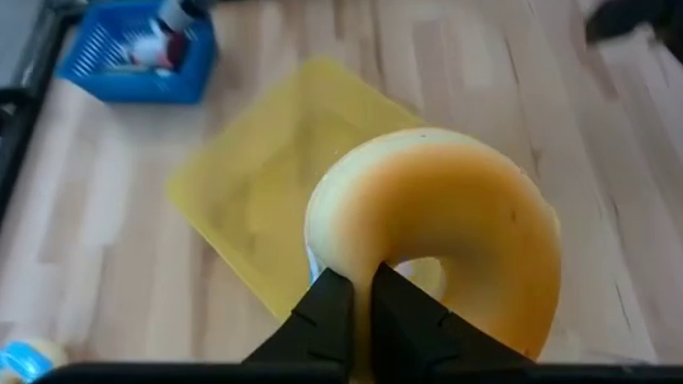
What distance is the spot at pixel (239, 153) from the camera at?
About 38.9 cm
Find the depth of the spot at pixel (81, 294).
About 36.4 cm
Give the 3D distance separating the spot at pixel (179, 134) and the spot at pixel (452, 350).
About 42.6 cm
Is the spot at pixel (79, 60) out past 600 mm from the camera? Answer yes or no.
No
